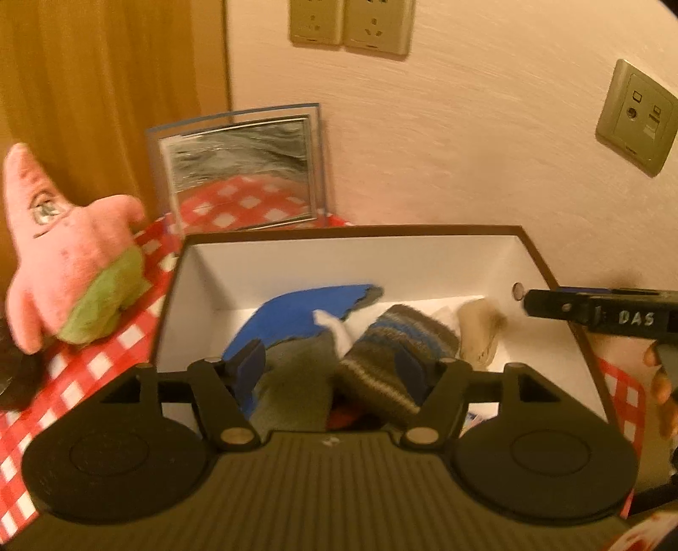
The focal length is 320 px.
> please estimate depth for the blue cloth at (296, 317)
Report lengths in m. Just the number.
0.302
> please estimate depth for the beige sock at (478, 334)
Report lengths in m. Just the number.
0.313
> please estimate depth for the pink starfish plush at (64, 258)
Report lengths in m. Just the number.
0.233
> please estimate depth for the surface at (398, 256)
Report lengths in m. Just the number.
0.308
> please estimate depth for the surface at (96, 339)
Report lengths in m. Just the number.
0.302
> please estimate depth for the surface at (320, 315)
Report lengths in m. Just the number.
0.296
